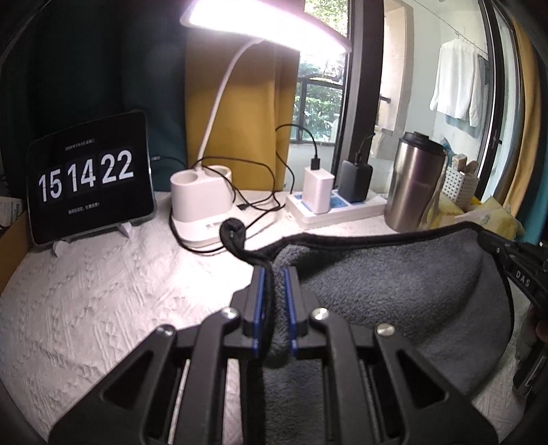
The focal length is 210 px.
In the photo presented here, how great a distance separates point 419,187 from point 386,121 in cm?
212.8

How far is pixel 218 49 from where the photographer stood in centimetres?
20.2

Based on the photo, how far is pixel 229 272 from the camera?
22.7cm

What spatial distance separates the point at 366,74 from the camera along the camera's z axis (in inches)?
13.92

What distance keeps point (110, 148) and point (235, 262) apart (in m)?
0.26

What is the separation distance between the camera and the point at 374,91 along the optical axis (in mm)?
377

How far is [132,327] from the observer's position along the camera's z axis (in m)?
0.15

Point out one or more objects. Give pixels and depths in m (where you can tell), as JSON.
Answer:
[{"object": "tablet clock", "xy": [89, 177]}, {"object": "dark grey towel", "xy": [394, 284], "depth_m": 0.128}, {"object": "white desk lamp", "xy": [202, 201], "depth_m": 0.281}]

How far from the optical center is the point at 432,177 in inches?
9.78

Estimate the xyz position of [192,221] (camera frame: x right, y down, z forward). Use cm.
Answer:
(-11.3, 0.0, 28.6)

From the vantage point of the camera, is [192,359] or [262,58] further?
[262,58]

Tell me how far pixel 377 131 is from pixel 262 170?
207.2cm

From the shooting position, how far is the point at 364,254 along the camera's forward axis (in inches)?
5.69

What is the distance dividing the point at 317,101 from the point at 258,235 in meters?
1.98

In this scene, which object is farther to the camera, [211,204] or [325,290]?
[211,204]

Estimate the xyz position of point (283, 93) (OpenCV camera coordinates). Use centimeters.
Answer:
(1.7, -18.8, 26.7)

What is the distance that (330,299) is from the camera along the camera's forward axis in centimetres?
11.9
